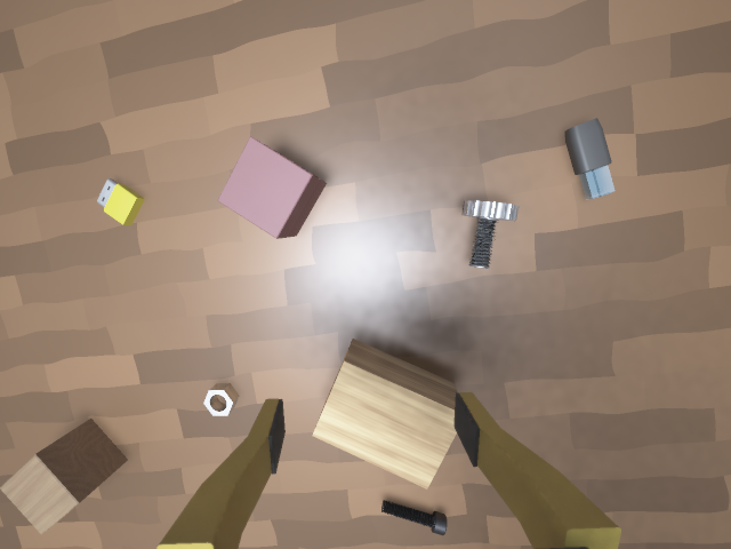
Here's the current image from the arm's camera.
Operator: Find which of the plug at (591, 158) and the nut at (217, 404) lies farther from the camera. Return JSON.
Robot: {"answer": "nut"}
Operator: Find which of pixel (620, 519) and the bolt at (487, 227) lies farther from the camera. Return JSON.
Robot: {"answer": "pixel (620, 519)"}
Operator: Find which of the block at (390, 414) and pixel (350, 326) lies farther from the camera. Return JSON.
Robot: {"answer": "pixel (350, 326)"}
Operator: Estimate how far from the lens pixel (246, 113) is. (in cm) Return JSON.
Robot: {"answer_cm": 21.4}
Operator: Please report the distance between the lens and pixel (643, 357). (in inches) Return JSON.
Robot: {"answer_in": 8.5}
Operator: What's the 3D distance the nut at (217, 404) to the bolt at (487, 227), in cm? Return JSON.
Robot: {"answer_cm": 21.6}
